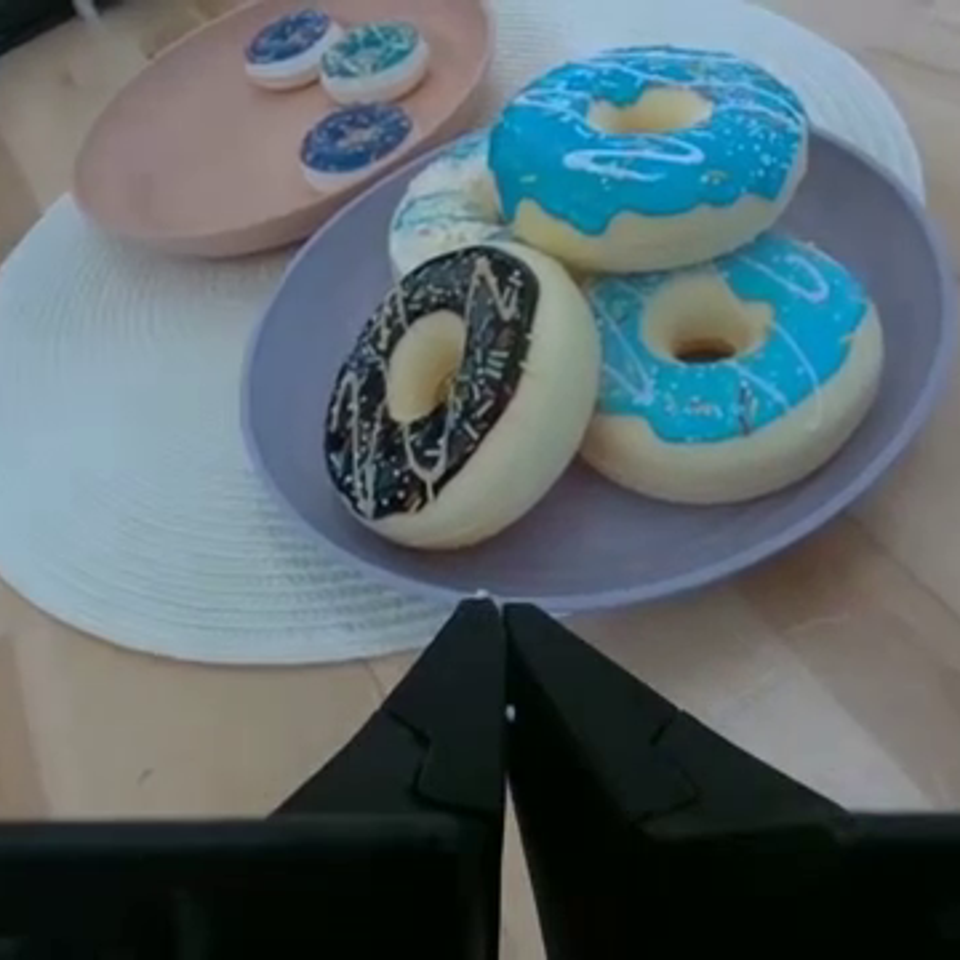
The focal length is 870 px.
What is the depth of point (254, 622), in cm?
23.8
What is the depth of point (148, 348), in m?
0.328
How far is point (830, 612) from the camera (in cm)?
20.0
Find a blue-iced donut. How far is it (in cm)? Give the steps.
Location: (654, 137)
Edge pixels: (492, 158), (804, 158)
Size in pixels = 804 - 492 = 312 px
Real size: about 7.7 cm
Depth = focal length * real size / size in pixels = 870 * 7.7 / 312 = 21.5 cm
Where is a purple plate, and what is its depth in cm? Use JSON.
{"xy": [606, 548], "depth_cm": 21.8}
